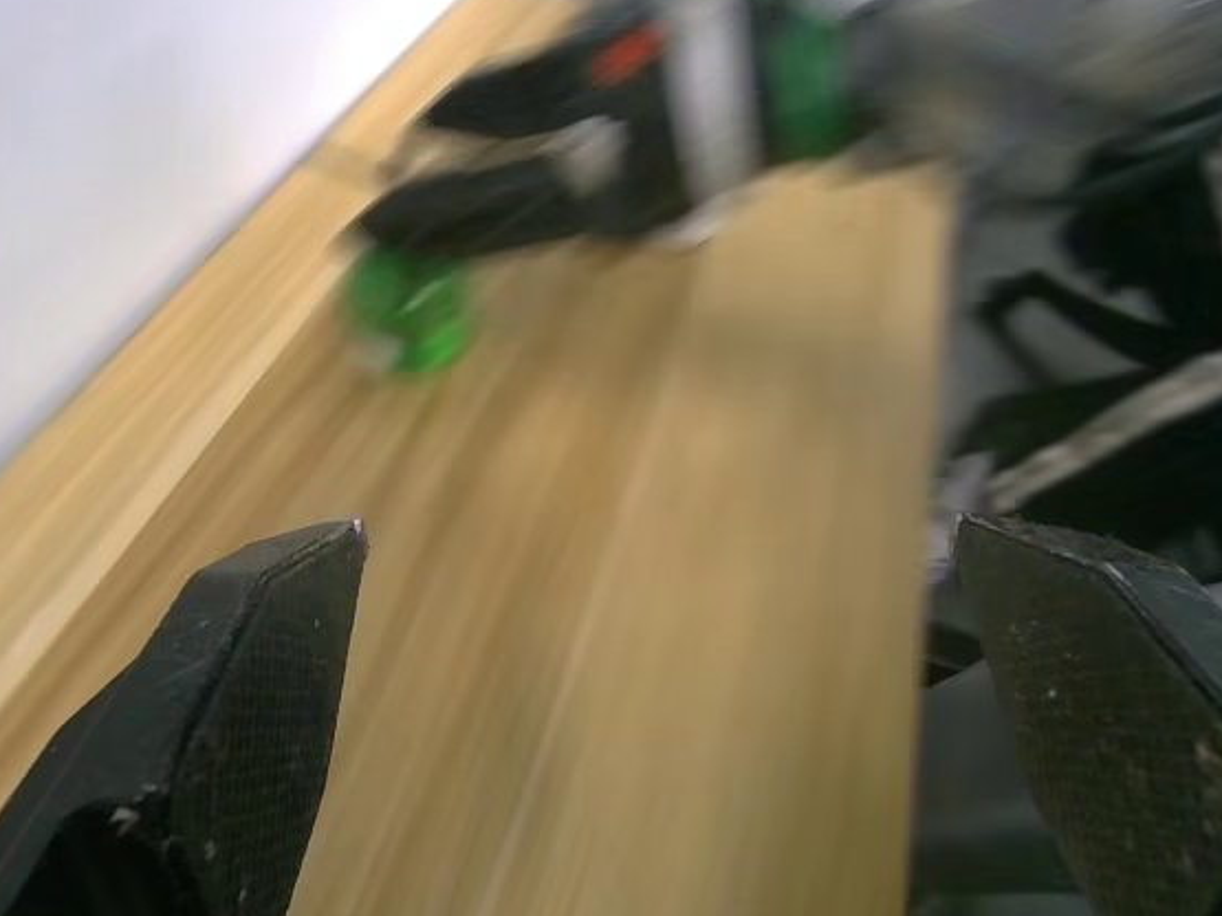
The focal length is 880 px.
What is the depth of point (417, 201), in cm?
26.2
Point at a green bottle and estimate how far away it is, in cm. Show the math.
Pixel: (404, 300)
Endpoints: (344, 308), (467, 308)
Span in pixels = 467 - 344 = 123 px
True span ≈ 4.3 cm
Distance = focal length × true span / span in pixels = 880 × 4.3 / 123 = 30.8 cm
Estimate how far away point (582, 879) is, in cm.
21.6
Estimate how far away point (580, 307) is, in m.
0.352
